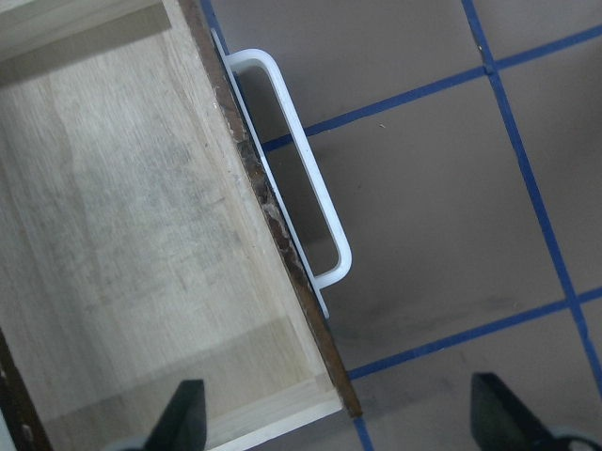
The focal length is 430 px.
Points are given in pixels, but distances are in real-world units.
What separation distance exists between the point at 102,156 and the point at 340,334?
0.899 feet

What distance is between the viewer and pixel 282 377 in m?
0.329

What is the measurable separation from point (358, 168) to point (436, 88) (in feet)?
0.358

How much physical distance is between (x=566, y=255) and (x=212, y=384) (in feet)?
1.162

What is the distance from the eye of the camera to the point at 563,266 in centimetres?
42.8

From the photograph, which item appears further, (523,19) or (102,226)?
(523,19)

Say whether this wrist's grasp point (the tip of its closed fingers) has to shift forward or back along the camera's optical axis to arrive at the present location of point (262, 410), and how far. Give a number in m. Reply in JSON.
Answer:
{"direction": "forward", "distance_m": 0.150}

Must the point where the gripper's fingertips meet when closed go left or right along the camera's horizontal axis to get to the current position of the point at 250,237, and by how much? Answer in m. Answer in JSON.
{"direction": "left", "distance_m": 0.053}

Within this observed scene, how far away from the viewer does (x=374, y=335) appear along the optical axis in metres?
0.438

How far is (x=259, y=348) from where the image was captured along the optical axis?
0.329 meters

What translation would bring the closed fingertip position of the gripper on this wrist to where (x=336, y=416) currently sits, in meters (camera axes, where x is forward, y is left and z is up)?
(0.284, -0.020, -0.138)

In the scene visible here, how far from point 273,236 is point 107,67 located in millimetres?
187

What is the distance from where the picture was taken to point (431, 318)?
435 millimetres

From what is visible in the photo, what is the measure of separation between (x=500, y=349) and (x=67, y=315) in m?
0.392

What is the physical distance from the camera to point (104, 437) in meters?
0.325

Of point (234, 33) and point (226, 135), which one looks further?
point (234, 33)

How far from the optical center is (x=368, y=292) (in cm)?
43.7

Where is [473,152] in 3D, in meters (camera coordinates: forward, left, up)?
(0.428, -0.164, 0.069)

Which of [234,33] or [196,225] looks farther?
[234,33]

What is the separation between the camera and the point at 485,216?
42.9 cm

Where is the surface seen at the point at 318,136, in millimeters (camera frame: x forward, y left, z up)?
(436, -12, 86)

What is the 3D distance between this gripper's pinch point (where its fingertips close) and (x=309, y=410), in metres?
0.140

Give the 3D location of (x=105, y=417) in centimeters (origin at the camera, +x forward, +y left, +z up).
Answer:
(32.5, 15.1, -14.6)

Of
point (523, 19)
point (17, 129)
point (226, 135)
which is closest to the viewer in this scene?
point (226, 135)

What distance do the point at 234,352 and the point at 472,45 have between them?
0.361m

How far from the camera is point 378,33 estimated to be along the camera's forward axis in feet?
1.406

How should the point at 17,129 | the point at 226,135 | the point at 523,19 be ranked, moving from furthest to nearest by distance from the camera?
1. the point at 523,19
2. the point at 17,129
3. the point at 226,135
